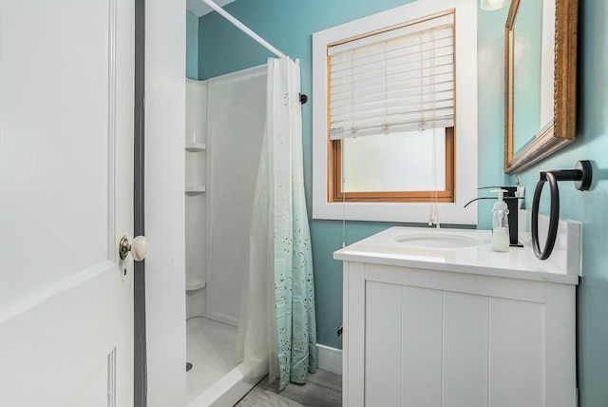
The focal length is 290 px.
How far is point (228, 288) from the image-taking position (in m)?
2.02

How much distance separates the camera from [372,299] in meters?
0.81

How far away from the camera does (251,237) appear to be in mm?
1570

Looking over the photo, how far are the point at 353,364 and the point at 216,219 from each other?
59.6 inches

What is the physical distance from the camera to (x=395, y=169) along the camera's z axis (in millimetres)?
1587

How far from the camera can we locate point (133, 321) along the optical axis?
652 mm

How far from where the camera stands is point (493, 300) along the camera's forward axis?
0.67 meters

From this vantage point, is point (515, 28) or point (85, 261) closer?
point (85, 261)

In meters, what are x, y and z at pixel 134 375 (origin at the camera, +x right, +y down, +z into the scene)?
(-0.39, 0.40, 0.66)

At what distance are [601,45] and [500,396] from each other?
0.73 m

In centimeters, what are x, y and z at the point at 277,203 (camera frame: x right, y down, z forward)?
(-13, 0, 147)

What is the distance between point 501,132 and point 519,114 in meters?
0.30

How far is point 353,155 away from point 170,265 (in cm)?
117

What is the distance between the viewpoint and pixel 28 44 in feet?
1.11

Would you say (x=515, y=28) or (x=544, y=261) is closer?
(x=544, y=261)

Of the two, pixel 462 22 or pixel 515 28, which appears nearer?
pixel 515 28

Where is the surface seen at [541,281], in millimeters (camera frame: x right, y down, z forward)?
(518, 171, 625)

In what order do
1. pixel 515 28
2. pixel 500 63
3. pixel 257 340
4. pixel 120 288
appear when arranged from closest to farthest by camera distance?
pixel 120 288 → pixel 515 28 → pixel 500 63 → pixel 257 340

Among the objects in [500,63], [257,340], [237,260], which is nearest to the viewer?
[500,63]

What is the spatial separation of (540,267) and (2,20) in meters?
0.98

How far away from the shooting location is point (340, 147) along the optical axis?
5.57 feet

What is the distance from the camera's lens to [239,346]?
5.18 ft

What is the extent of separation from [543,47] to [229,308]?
206 centimetres
